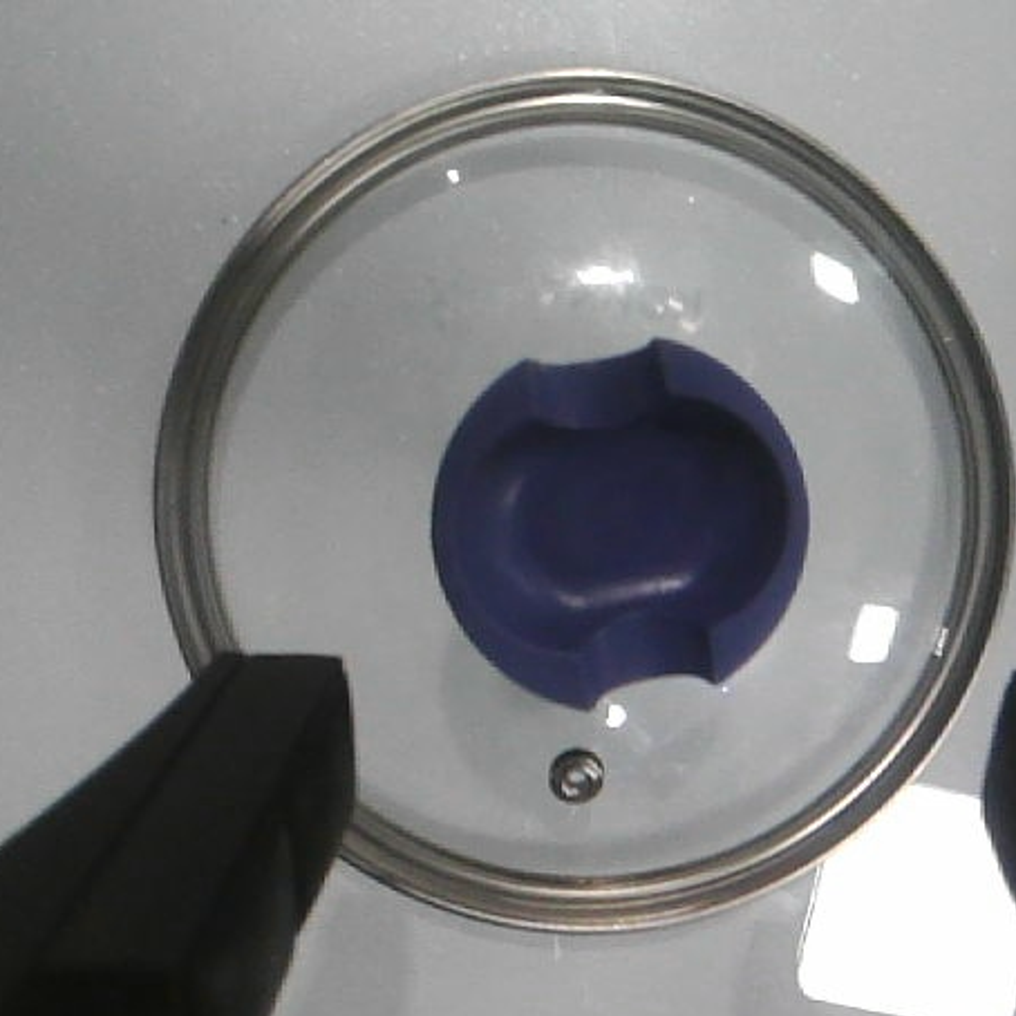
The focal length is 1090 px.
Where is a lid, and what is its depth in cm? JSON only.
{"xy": [582, 415], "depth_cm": 18.6}
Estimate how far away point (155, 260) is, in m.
0.23
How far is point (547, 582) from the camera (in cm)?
18.5
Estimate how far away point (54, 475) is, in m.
0.22
